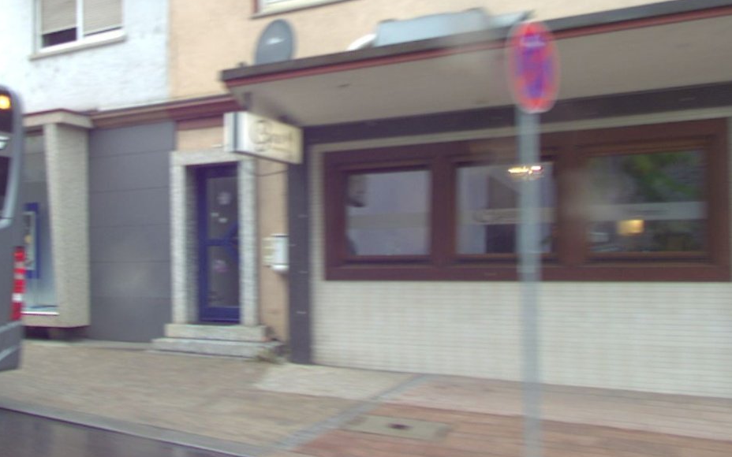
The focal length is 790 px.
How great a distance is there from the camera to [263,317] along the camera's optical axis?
10.0m

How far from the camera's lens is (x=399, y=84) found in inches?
315

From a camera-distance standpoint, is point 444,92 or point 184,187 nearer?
point 444,92

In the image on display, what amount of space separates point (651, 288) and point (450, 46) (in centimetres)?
295

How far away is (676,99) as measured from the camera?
7.90 meters

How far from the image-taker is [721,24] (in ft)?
22.3

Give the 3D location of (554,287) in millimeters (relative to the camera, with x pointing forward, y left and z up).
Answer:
(8298, -1801, -578)

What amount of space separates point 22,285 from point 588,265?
5419mm

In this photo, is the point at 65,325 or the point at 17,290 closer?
the point at 17,290

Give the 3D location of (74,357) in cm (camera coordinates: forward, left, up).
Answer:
(943, 366, -159)

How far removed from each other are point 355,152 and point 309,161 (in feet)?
1.84

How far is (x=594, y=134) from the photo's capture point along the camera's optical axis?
8.19m

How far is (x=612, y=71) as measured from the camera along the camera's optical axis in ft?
25.6

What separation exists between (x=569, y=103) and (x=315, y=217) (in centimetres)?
293

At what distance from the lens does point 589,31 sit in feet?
22.5

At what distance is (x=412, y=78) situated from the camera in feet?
25.7

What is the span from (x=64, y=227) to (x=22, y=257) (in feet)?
12.4

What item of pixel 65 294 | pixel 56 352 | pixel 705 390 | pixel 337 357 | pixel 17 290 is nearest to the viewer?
pixel 17 290

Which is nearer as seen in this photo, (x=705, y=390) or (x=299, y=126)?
(x=705, y=390)

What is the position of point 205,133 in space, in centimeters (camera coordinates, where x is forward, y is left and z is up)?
(1039, 216, 124)

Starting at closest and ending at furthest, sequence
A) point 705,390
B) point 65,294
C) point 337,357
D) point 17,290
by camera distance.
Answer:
point 17,290, point 705,390, point 337,357, point 65,294

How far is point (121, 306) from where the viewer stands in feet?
35.4

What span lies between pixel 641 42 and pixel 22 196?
5522 millimetres
